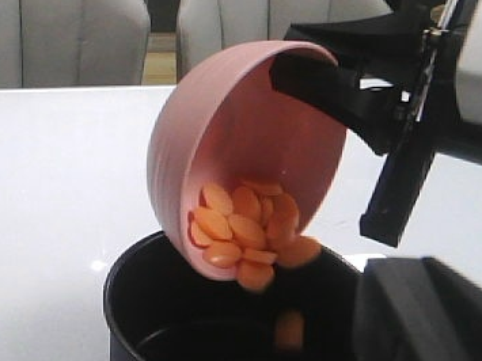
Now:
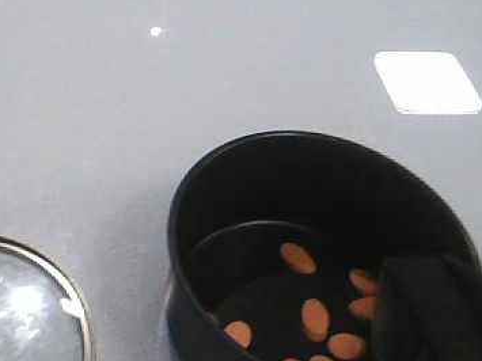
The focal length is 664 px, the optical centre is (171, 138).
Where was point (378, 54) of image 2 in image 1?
hidden
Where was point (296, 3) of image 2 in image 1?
hidden
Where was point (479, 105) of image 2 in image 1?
hidden
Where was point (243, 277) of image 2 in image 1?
out of view
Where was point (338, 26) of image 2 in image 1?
hidden
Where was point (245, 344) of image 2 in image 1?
out of view
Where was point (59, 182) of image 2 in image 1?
out of view
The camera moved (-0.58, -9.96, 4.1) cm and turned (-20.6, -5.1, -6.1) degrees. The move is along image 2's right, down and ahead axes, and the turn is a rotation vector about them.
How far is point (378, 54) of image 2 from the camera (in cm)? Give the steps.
Match in image 1: hidden, so can't triangulate
Depth by eye ≈ 62.5 cm
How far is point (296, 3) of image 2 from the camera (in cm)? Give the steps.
Match in image 1: hidden, so can't triangulate
Depth by eye ≈ 67.3 cm
